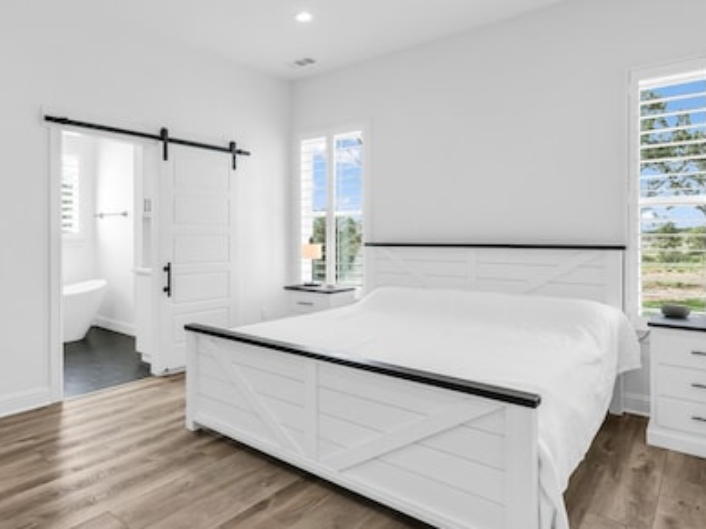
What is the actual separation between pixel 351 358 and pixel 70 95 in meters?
2.83

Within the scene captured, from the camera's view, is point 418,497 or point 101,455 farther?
point 101,455

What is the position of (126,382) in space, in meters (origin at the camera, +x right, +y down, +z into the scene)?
(-1.86, 0.96, 4.13)

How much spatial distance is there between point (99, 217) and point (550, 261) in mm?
5207

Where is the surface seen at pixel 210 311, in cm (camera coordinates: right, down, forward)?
(-134, 43, 476)

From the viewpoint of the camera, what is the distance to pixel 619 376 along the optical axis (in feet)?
12.3

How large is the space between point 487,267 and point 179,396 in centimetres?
253

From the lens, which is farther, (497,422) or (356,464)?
(356,464)

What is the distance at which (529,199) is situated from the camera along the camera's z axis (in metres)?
4.10

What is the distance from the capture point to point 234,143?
4831 mm

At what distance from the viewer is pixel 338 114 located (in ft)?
16.9

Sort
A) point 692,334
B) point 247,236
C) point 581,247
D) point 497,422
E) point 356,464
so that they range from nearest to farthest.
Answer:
1. point 497,422
2. point 356,464
3. point 692,334
4. point 581,247
5. point 247,236

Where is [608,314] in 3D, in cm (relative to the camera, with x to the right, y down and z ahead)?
(155, 29, 345)

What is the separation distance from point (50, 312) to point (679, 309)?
4044 mm

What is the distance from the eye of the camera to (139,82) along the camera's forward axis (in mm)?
3975

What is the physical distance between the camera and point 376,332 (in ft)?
10.5

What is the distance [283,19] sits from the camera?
12.9 ft

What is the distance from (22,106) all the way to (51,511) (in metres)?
2.54

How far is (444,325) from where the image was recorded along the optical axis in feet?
11.4

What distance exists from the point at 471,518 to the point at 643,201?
2.57 metres

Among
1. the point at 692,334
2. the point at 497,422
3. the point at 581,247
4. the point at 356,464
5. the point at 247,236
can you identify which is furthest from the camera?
the point at 247,236

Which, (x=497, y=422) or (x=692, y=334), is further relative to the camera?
(x=692, y=334)

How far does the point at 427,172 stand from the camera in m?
4.60
